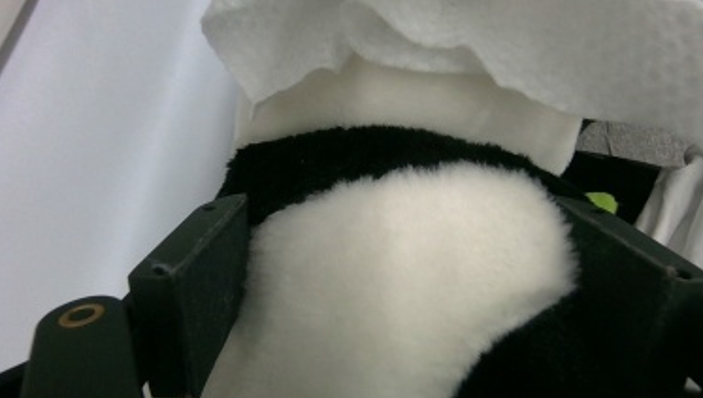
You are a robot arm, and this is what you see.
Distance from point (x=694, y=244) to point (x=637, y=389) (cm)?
26.8
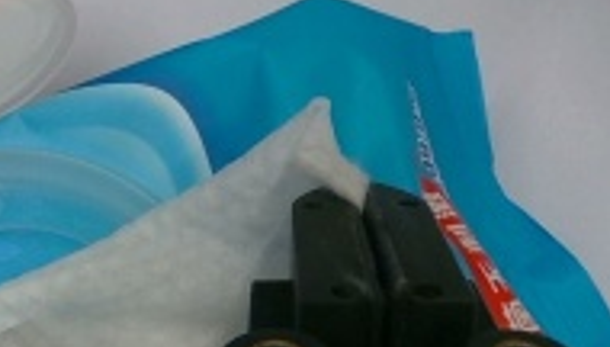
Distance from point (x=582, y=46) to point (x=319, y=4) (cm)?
9.3
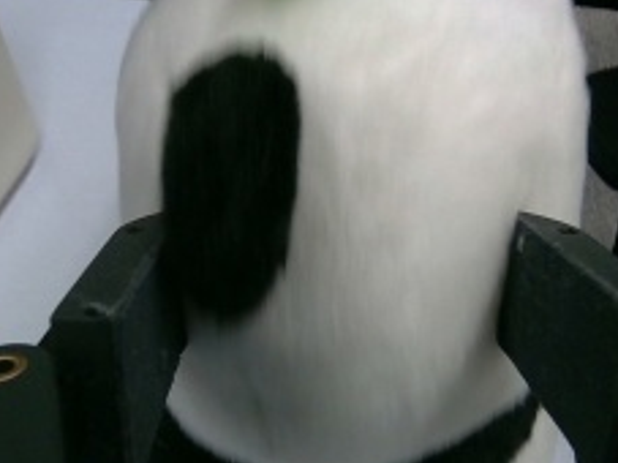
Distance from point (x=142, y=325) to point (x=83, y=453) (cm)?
1.7
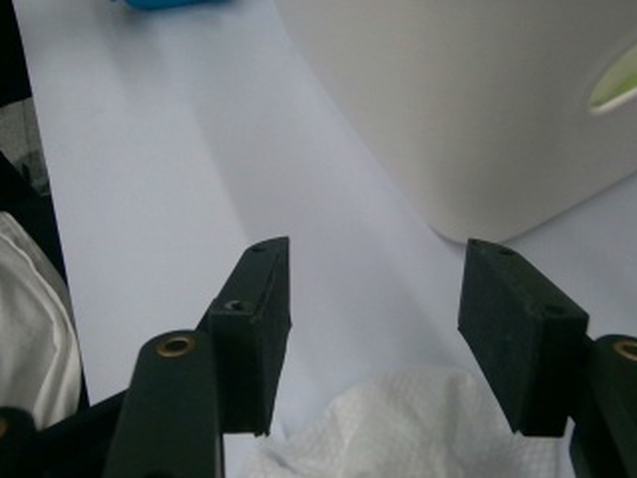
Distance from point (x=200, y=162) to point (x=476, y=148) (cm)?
20.5
